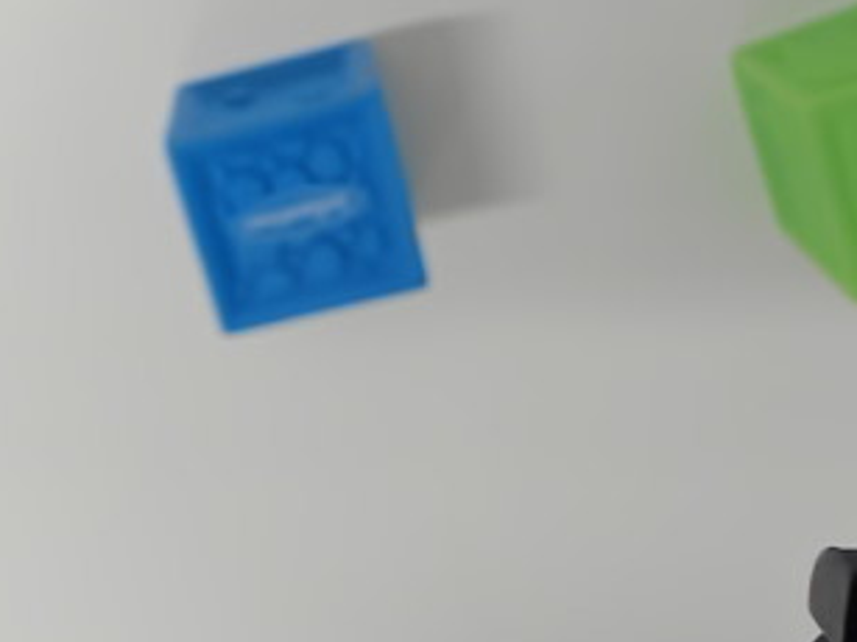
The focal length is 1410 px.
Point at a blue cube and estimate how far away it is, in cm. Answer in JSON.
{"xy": [288, 166], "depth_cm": 33.9}
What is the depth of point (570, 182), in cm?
39.2
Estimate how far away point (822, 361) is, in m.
0.410
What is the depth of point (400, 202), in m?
0.342
